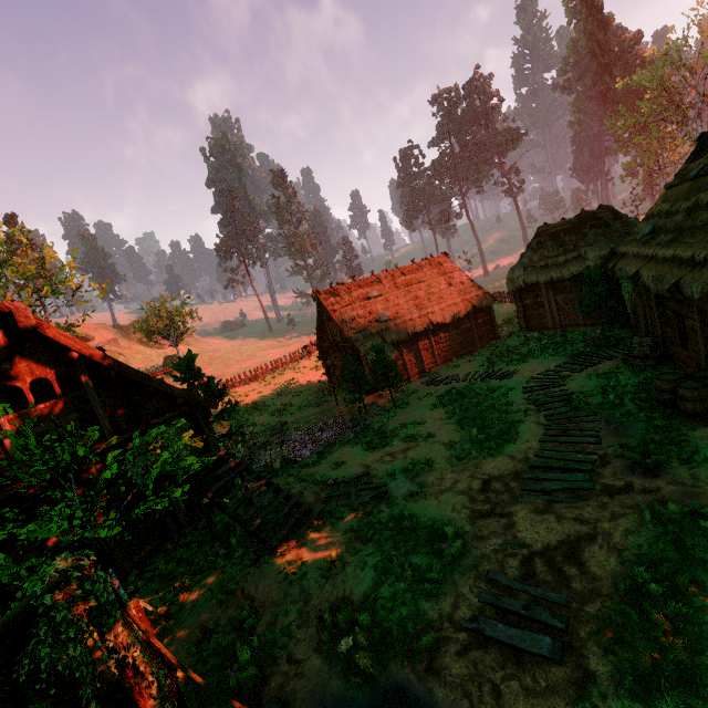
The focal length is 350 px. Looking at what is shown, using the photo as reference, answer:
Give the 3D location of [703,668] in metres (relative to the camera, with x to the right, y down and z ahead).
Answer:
(4.30, 3.88, 4.36)

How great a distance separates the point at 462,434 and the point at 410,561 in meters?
6.17

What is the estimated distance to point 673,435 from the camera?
909cm

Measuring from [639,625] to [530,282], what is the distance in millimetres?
20654

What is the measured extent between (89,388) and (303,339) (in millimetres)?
48247

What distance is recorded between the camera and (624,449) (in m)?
9.04

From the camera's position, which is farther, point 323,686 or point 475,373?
point 475,373

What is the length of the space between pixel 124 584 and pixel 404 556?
26.4 feet

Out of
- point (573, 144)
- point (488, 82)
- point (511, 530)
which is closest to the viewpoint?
point (511, 530)

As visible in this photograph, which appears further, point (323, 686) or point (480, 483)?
point (480, 483)

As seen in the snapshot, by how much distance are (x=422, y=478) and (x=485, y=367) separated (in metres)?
12.2

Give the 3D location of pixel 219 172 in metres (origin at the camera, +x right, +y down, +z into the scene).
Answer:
(-29.52, -39.97, 77.75)

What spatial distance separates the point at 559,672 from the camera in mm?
4844

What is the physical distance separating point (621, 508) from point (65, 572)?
371 inches

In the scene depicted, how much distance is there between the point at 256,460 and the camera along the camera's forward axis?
1984 cm

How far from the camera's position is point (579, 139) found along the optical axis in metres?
69.4

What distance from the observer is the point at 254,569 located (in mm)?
8461

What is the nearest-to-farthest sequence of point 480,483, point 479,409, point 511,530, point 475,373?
point 511,530 < point 480,483 < point 479,409 < point 475,373

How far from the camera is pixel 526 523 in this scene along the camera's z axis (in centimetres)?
747

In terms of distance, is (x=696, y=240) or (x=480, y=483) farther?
(x=696, y=240)

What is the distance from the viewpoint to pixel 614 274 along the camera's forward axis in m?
18.3

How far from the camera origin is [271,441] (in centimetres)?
2148

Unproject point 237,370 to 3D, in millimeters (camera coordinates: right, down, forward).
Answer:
(-14125, 1941, 42844)
